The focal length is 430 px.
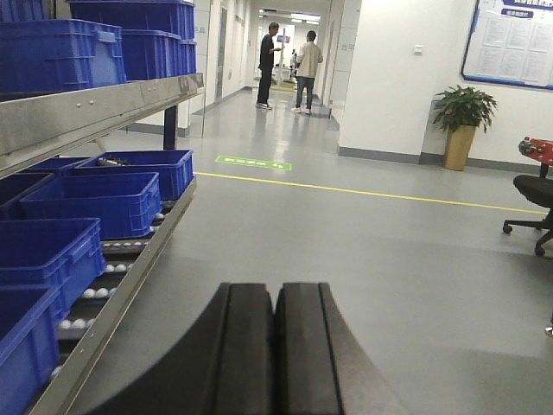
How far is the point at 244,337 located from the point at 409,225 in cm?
296.6

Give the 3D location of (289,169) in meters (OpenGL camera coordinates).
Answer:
(0.185, 0.194, -3.973)

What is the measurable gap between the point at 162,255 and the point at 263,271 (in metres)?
0.52

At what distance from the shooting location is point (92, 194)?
171.1 cm

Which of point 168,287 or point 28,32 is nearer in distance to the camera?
point 28,32

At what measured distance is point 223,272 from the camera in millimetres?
2021

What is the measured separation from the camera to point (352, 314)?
181.4 cm

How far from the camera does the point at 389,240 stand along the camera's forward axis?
260.8cm

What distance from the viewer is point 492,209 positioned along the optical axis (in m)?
3.40

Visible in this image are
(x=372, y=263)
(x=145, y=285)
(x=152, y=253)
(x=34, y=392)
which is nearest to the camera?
(x=34, y=392)

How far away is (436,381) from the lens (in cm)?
147.1

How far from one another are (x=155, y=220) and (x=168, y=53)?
637mm

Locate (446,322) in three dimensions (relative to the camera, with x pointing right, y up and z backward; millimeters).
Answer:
(753, -564, -1821)

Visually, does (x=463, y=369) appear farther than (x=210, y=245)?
No

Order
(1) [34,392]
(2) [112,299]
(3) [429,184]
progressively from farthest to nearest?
(3) [429,184] > (2) [112,299] > (1) [34,392]

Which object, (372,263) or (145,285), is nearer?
(145,285)

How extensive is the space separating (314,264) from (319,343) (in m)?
2.15

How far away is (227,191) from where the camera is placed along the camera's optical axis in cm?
320.2

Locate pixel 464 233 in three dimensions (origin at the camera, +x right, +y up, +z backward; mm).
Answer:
(1297, -288, -2841)

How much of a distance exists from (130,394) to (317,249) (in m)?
2.35

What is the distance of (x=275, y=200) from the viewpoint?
10.203ft

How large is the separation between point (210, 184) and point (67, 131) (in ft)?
8.28

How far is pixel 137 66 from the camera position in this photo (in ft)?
4.46
